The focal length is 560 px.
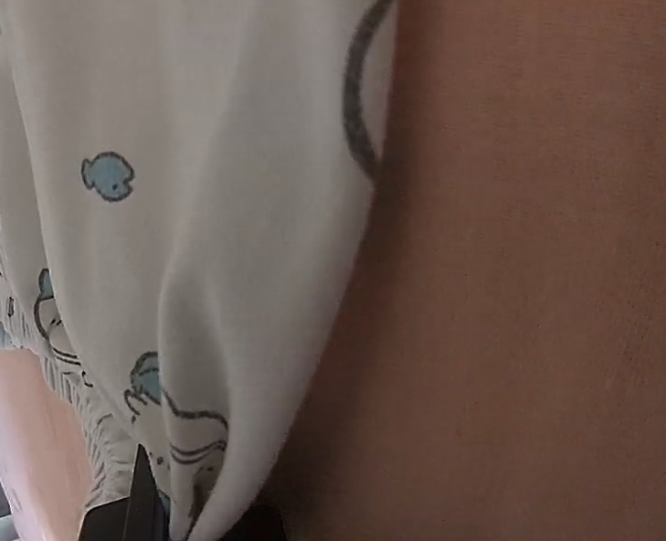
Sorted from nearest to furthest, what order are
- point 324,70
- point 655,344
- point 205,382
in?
point 655,344, point 324,70, point 205,382

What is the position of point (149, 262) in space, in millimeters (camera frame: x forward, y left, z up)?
(95, 32, 2)

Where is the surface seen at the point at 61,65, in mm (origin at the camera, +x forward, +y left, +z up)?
(97, 51, 42)

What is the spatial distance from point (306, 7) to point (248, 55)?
1.2 cm

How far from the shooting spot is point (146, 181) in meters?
0.09

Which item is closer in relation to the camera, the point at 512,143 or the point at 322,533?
the point at 512,143

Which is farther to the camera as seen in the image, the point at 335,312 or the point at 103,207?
the point at 103,207

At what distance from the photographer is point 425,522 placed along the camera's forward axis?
0.07 metres

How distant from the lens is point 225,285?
7.9cm

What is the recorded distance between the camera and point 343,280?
7.2 cm

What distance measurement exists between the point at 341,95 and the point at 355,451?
0.05 meters

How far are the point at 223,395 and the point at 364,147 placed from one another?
0.147 feet

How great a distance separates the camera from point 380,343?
0.07m

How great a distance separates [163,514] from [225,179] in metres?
0.06

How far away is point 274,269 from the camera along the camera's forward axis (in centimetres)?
7.6

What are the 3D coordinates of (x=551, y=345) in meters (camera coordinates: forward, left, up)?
(0.053, -0.022, -0.007)

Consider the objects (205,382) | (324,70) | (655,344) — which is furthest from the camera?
(205,382)

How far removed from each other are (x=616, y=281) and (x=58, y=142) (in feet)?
0.33

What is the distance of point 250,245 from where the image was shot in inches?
3.02

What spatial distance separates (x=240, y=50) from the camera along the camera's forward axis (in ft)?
0.24

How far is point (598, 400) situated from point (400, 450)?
3.3cm

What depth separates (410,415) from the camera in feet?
0.24

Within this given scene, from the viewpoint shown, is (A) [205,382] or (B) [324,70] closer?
(B) [324,70]
